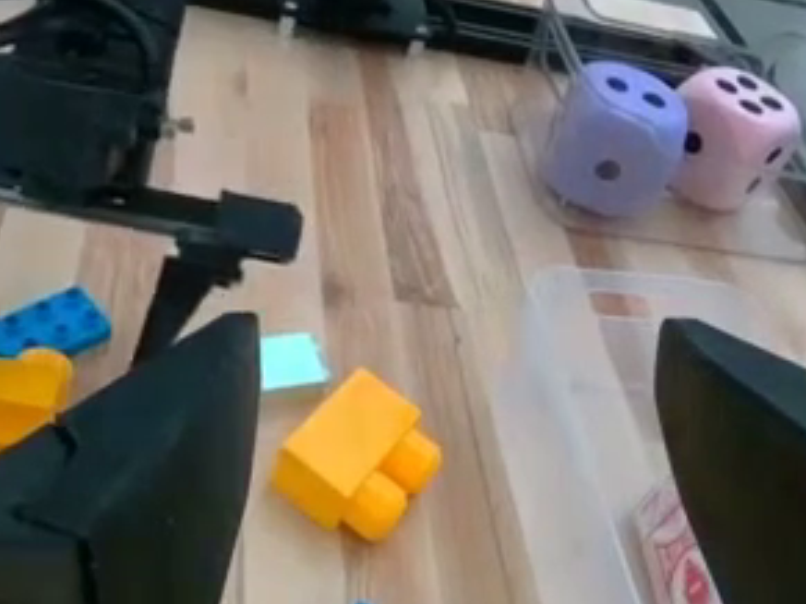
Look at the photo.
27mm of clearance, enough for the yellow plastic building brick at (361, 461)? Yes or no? no
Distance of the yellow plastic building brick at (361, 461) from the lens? roughly 401mm
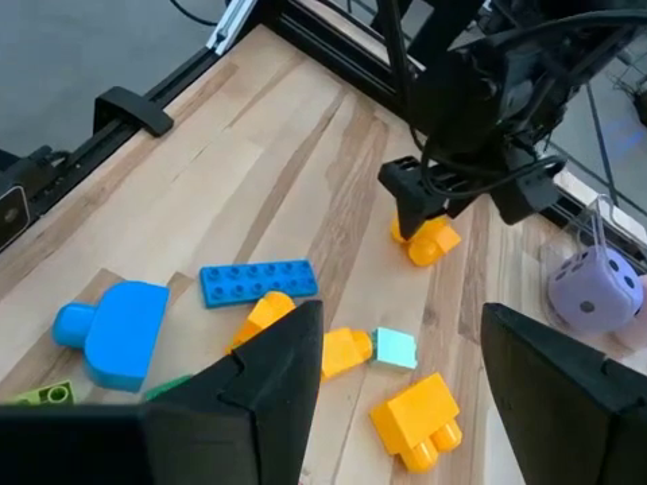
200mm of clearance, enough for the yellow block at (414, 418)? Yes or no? yes
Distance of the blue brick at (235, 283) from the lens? roughly 349mm
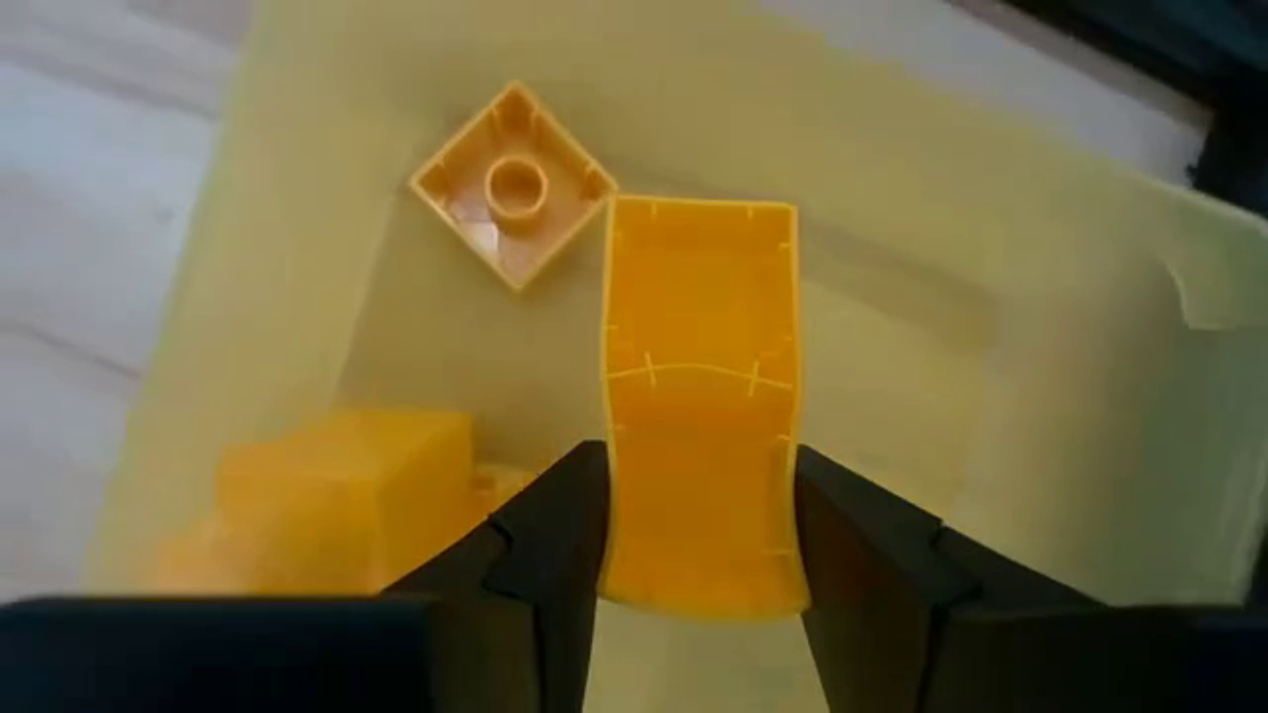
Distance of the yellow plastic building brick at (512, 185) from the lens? roughly 142mm
